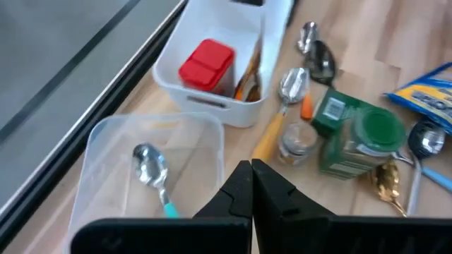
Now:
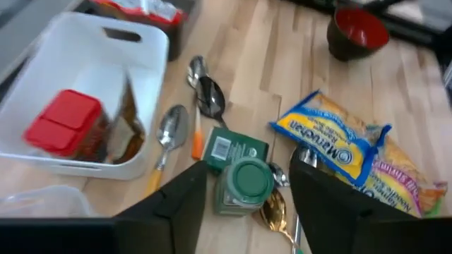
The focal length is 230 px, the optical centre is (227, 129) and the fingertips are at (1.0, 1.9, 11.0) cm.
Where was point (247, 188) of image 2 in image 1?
[376, 136]
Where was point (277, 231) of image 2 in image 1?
[387, 200]
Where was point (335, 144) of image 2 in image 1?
out of view
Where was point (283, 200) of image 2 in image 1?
[397, 169]
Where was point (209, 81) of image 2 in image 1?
[323, 46]
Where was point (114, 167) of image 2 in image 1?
[241, 106]
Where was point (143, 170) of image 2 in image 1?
[256, 120]
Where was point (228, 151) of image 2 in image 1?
[342, 112]
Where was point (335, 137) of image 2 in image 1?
out of view
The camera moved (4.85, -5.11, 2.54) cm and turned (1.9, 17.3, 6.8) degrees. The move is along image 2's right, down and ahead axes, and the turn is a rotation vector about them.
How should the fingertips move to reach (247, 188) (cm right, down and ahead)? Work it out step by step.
Match in image 1: (376, 136)
Lens distortion: small
Corrected for the turn = (376, 136) rotated by (-1.9, -17.3, -6.8) degrees = (292, 131)
Shift in y = 131 - 188 = -57 px
Pixels from centre = 131 - 129 = 2 px
Depth = (focal length * move down - pixels from centre * move ahead) / shift = (230 * (-5.11) - 2 * 2.54) / (-57) = (-1175.3 - 5.08) / (-57) = -1180.38 / (-57) = 20.7 cm
Right of the camera = (x - centre x) * depth / focal length = (247 - 227) * 20.7 / 230 = 1.8 cm
Down from the camera = (y - centre y) * depth / focal length = (188 - 129) * 20.7 / 230 = 5.3 cm
Offset = (right, down, depth) - fingertips = (1.8, 5.3, 20.7) - (1.0, 1.9, 11.0) = (0.8, 3.4, 9.7) cm
Between the fingers? no
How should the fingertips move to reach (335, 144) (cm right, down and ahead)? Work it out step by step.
Match in image 1: out of view, so can't triangulate
Depth by eye ~ 30.6 cm
Right of the camera ~ 14.5 cm
Down from the camera ~ 2.1 cm
Offset = (right, down, depth) - fingertips = (14.5, 2.1, 30.6) - (1.0, 1.9, 11.0) = (13.5, 0.2, 19.6) cm
Between the fingers? no
